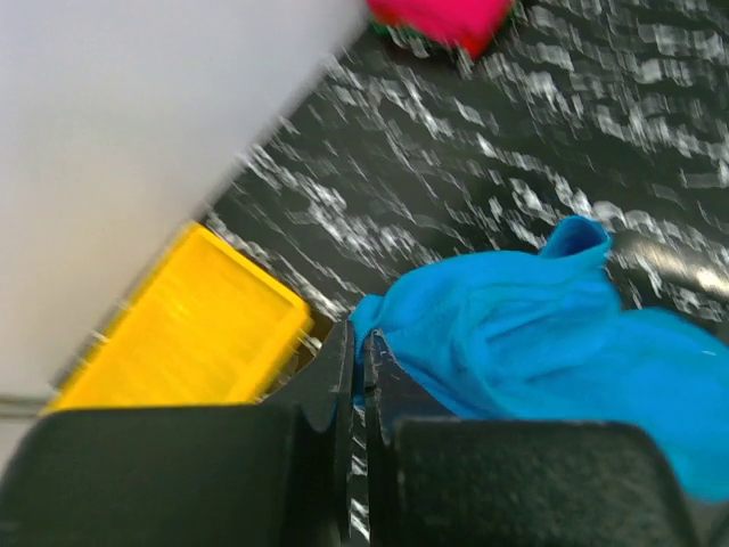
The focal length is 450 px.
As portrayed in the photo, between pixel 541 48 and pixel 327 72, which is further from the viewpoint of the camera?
pixel 327 72

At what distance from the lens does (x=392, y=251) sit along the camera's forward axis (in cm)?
62.9

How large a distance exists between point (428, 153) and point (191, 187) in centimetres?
38.6

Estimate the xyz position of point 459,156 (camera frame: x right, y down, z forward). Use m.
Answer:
(0.136, -0.176, 0.646)

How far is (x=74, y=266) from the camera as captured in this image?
645 mm

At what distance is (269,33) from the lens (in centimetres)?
67.0

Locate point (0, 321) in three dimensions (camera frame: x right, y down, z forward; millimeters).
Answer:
(-505, 61, 607)

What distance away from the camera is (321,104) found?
0.757m

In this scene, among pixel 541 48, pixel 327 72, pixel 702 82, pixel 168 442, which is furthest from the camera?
pixel 327 72

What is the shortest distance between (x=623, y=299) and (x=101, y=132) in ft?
2.234

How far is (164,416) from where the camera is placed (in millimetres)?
35

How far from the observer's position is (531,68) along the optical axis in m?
0.658

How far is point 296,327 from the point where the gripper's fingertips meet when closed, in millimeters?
444

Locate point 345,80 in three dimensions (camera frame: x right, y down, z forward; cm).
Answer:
(-3.5, -33.8, 75.8)

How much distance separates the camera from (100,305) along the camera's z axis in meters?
0.719

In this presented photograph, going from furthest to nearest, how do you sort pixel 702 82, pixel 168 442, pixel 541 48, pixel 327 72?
pixel 327 72, pixel 541 48, pixel 702 82, pixel 168 442

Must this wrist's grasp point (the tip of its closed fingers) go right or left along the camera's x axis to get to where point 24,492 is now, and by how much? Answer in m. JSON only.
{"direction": "left", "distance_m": 0.022}

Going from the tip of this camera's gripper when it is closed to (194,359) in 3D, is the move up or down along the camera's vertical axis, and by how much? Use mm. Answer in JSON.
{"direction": "down", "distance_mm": 104}

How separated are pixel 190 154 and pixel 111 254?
19.8cm

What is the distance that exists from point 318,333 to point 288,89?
0.430 metres

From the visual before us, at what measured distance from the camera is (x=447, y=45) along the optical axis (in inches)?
27.40

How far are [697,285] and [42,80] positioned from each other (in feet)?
2.540

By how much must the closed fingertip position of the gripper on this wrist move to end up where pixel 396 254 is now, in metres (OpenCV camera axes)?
(0.045, -0.052, 0.476)

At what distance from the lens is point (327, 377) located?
96 millimetres

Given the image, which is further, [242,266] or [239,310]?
[239,310]

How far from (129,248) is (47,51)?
11.83 inches
